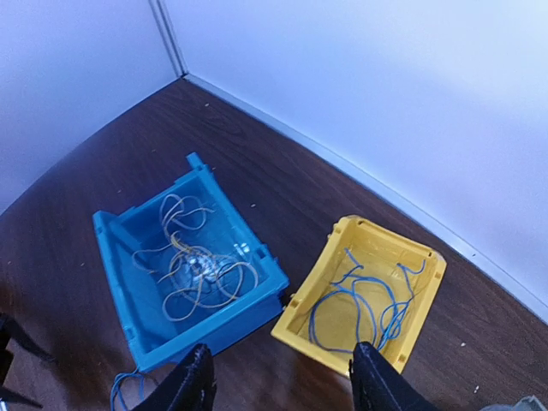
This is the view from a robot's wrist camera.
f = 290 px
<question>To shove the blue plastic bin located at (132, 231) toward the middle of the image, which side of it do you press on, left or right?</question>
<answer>left</answer>
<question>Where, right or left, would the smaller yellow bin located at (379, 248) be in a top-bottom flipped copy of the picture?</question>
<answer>right</answer>
